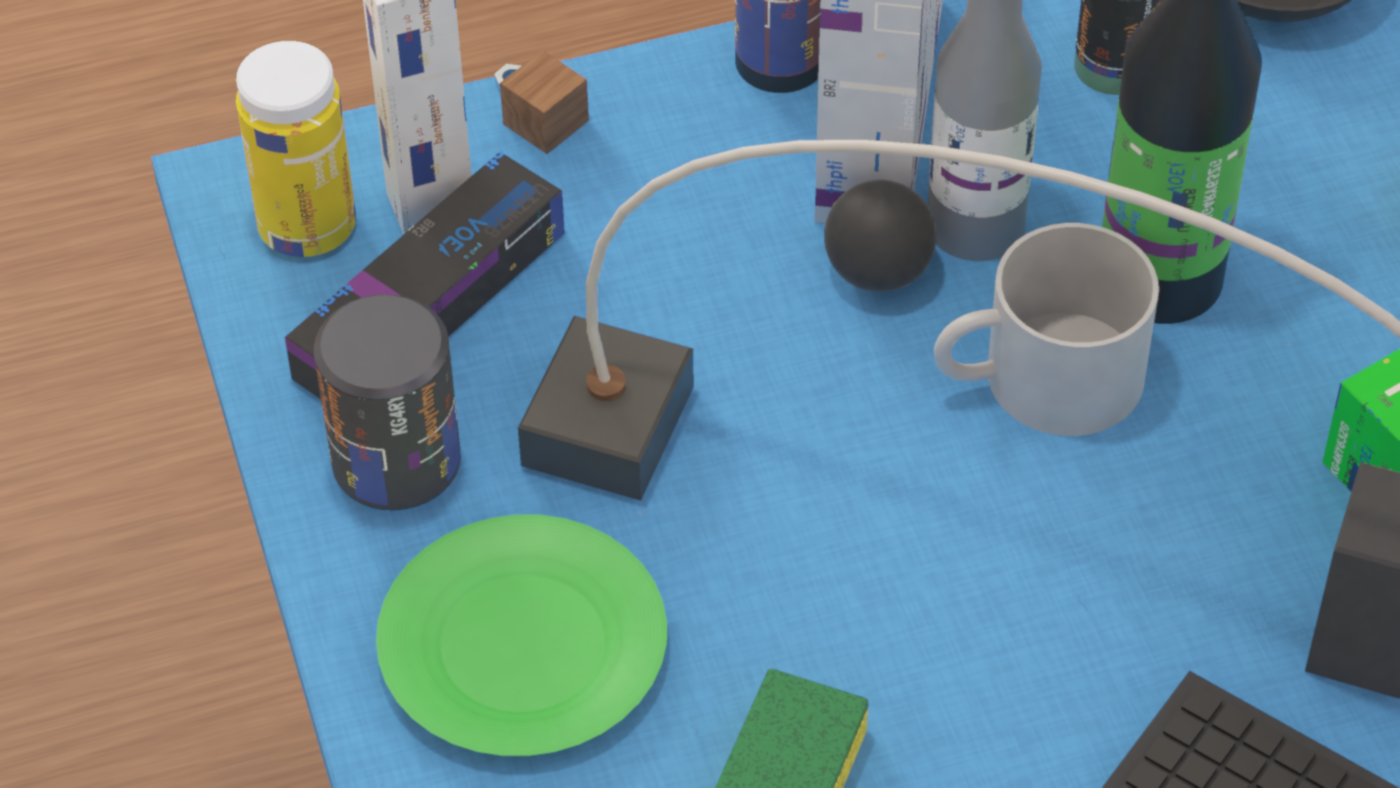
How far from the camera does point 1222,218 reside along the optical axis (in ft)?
6.294

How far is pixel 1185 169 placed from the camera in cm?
187.2

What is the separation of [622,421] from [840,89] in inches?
9.20

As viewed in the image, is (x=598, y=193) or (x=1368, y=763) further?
(x=598, y=193)

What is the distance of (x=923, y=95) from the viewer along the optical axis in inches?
79.64

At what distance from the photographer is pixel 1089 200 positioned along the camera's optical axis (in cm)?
203.9

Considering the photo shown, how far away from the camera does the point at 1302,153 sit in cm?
206.2

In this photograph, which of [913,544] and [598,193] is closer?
[913,544]

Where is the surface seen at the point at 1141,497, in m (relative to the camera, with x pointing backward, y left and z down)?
(-1.900, -0.251, 0.059)

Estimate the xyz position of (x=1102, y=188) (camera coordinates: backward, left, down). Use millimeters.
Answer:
(-1646, -198, -101)

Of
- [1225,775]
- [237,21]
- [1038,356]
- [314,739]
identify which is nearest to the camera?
[1225,775]

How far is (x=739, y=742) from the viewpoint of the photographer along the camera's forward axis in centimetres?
176.5

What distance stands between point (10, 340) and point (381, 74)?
3.822 feet

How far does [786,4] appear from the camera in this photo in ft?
6.677

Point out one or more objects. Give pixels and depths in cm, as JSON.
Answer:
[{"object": "plate", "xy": [521, 635], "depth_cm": 184.0}, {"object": "box", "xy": [451, 254], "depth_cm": 196.3}]

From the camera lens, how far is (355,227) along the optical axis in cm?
203.1

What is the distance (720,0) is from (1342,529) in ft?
5.293

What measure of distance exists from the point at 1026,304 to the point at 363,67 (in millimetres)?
1370
